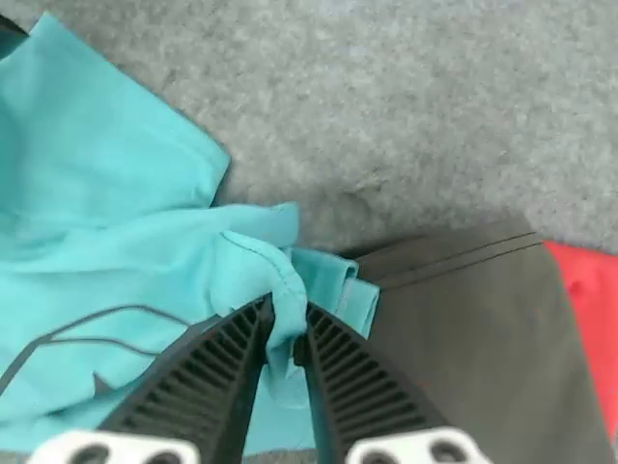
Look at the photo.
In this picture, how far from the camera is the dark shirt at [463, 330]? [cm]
23.3 cm

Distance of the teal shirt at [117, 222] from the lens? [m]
0.206 m

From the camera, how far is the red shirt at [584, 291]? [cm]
27.6 cm

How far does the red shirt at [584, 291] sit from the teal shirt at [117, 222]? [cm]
27.5 cm

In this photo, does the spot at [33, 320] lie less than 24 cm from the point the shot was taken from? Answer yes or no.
yes

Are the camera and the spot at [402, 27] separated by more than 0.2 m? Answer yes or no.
yes

